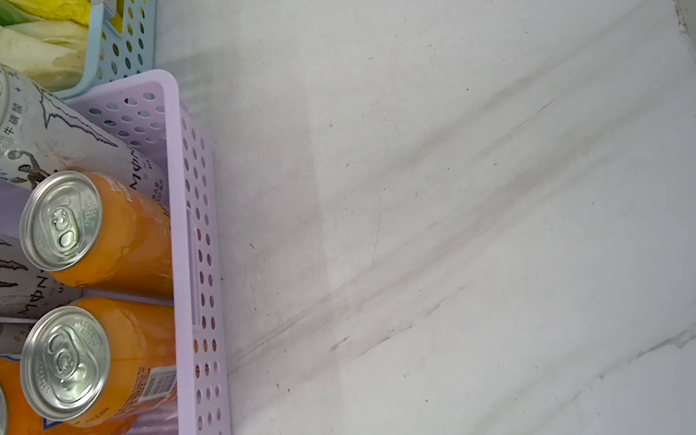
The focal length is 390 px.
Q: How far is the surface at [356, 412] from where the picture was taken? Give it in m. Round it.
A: 0.27 metres.
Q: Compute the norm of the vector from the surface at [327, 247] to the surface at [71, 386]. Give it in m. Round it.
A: 0.18 metres.
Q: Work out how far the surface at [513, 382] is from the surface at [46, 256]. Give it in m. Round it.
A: 0.29 metres.
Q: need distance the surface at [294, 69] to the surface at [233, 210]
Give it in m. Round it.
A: 0.12 metres.
